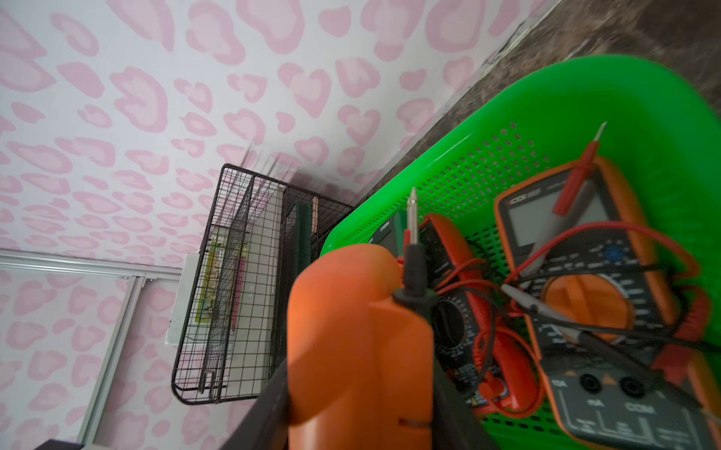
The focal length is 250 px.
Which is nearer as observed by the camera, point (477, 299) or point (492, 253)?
point (477, 299)

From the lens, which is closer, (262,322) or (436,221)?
(436,221)

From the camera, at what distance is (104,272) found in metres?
0.707

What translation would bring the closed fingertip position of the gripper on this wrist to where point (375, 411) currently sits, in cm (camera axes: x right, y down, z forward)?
(0.4, -0.6, -3.1)

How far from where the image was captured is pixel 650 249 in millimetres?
145

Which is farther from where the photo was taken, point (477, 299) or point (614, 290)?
point (477, 299)

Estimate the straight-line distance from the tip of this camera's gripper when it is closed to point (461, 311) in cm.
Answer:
15.9

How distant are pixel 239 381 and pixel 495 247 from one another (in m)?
0.324

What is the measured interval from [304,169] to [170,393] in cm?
71.5

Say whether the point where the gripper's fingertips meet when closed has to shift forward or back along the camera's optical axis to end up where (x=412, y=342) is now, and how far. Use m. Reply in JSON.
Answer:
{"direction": "back", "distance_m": 0.028}

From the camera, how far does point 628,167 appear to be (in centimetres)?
15.9

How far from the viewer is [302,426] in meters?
0.067

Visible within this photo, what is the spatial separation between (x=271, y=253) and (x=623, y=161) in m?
0.378

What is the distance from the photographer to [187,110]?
37.4 cm

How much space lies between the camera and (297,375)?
6.9 cm

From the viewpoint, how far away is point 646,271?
0.144m

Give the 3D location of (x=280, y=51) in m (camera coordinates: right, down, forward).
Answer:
(-0.096, -0.204, 0.316)

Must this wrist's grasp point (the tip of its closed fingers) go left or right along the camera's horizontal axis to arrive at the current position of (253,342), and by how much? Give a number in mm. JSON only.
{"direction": "left", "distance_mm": 134}

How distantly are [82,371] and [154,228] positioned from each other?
387 mm

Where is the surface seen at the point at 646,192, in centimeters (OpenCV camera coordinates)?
(17.4, -1.8, 15.2)

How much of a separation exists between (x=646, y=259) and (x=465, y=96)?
26.2 cm

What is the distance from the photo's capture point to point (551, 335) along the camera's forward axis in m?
0.176

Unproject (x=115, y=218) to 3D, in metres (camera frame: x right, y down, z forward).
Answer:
(-0.546, -0.015, 0.569)

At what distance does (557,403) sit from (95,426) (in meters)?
0.938

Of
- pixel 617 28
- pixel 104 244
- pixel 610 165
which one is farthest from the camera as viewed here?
pixel 104 244

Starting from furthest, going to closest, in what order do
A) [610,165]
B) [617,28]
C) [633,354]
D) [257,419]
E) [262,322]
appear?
[262,322] → [617,28] → [610,165] → [633,354] → [257,419]

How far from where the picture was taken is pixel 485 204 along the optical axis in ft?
0.862
